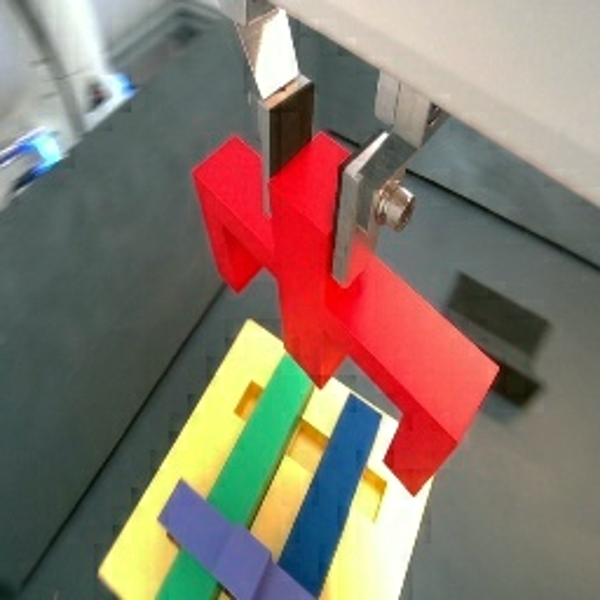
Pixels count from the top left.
**What depth does the camera see the surface at (266, 446) at? Reply in plain English.**
The camera sees the surface at (266, 446) at a depth of 336 millimetres.

**Distance of the surface at (556, 404) from the lens? Reply in plain English.**
The surface at (556, 404) sits 442 millimetres from the camera.

**The surface at (455, 266) or the surface at (141, 397), farther from camera? Reply in plain English.**
For the surface at (455, 266) versus the surface at (141, 397), the deeper object is the surface at (455, 266).

**What distance is the surface at (144, 441) from the camera at? Reply in plain English.**
From where the picture was taken, the surface at (144, 441) is about 418 millimetres away.

**What's the straight distance from the surface at (455, 266) over to the surface at (141, 397)? Reply in plain English.**
The estimated distance from the surface at (141, 397) to the surface at (455, 266) is 448 millimetres.

**Can you measure the surface at (144, 441) to the surface at (266, 446)? Reply in plain English.**
From the surface at (144, 441) to the surface at (266, 446) it is 168 millimetres.

**Can you measure the surface at (108, 514) to the surface at (580, 460)? Reply in plain English.**
From the surface at (108, 514) to the surface at (580, 460) it is 521 millimetres.

**The surface at (108, 514) closer than 540 millimetres to the lens?**
yep

